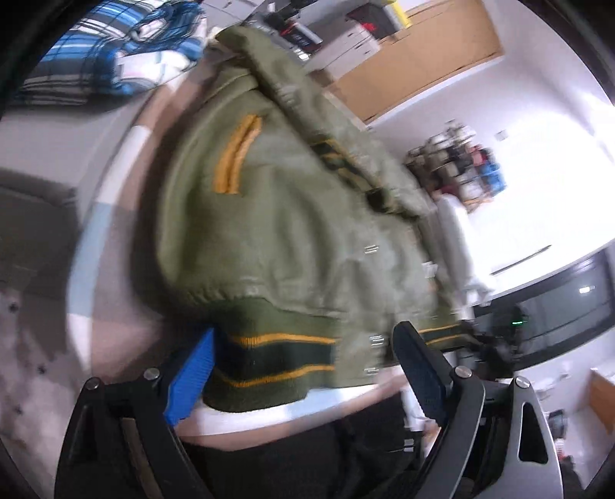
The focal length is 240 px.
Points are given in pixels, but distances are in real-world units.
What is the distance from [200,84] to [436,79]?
8.408 feet

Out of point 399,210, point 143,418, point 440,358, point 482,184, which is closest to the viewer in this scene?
point 143,418

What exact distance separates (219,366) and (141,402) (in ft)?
0.19

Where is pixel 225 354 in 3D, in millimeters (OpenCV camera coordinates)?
(-42, 47, 108)

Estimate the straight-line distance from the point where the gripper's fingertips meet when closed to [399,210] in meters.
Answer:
0.36

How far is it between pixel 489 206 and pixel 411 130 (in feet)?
3.58

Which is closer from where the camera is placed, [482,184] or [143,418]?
[143,418]

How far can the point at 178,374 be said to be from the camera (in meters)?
0.07

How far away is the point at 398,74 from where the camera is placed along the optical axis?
161.3cm

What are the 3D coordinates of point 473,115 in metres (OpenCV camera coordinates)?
(1.454, -1.286, 1.416)

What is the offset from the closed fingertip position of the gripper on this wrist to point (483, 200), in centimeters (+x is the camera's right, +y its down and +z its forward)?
(117.3, -43.9, 111.6)

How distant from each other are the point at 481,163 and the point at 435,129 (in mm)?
774

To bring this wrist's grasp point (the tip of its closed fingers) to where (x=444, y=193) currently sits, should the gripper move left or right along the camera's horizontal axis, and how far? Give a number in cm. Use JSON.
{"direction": "right", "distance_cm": 89.5}

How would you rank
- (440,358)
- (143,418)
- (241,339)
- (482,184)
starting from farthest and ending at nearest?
(482,184)
(241,339)
(440,358)
(143,418)

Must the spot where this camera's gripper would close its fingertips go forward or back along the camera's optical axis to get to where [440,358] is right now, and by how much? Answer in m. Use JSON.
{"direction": "back", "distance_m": 0.052}

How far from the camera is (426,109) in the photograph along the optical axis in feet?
5.87

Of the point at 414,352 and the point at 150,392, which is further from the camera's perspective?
the point at 414,352

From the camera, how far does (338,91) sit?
3.775 ft

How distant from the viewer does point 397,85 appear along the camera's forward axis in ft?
5.68

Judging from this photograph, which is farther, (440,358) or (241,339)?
(241,339)

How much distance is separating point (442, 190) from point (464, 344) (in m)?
1.41

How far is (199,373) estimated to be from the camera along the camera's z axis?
0.282ft

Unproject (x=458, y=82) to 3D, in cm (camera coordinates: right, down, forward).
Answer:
(152.7, -182.3, 153.5)

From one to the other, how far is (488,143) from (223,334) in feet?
7.02

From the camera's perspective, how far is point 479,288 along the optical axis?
20.68 inches

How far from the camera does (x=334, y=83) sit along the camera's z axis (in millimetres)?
1106

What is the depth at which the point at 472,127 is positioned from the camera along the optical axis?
1423 millimetres
